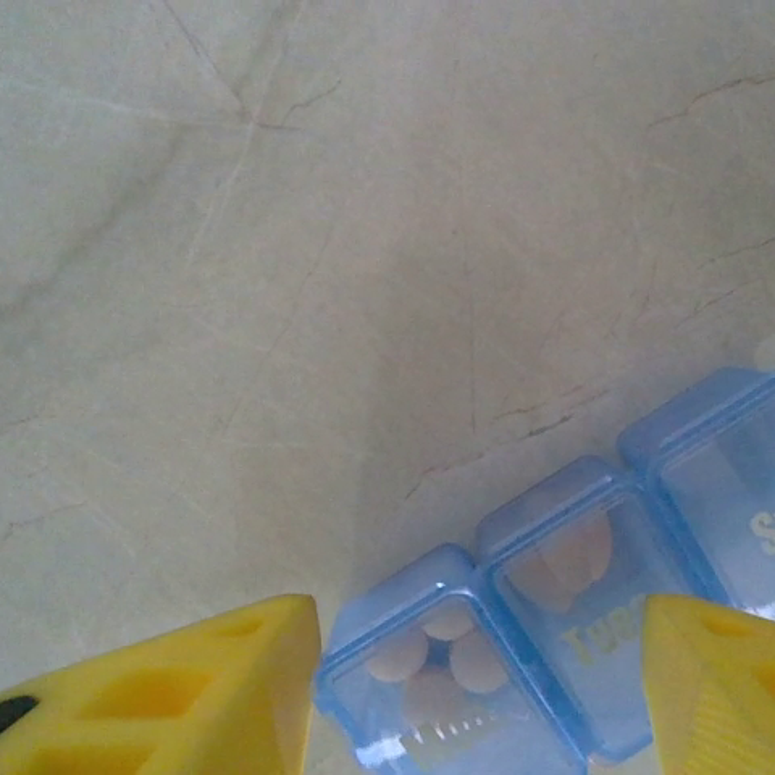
### Distance and direction, both horizontal and vertical, from the gripper's aim to the blue strip near (743, 517)?
[1] left by 3.9 centimetres and up by 1.5 centimetres
[2] right by 3.9 centimetres and up by 1.5 centimetres
2

### How far must the end effector move forward until its tips are level with the blue strip near (743, 517)?
0.7 centimetres

